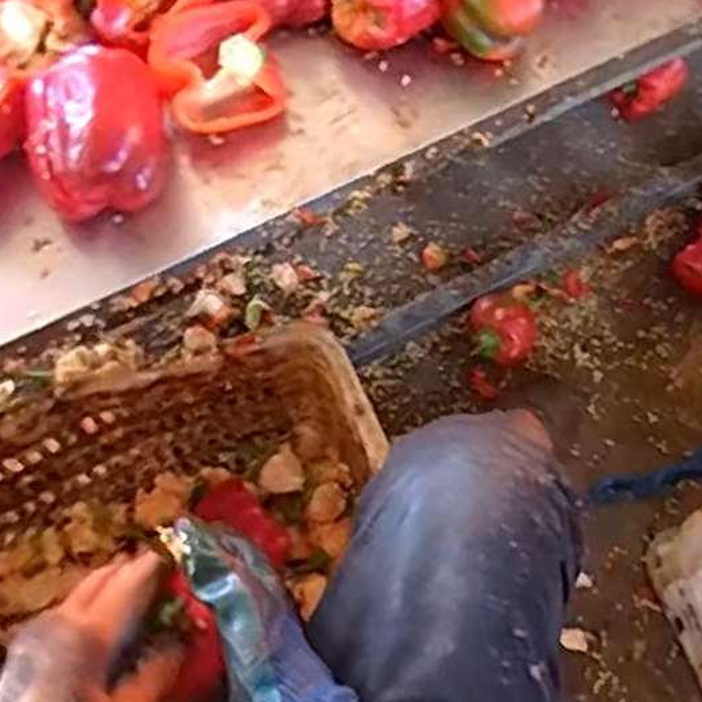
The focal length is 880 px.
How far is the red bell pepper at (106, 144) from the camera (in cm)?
62.1
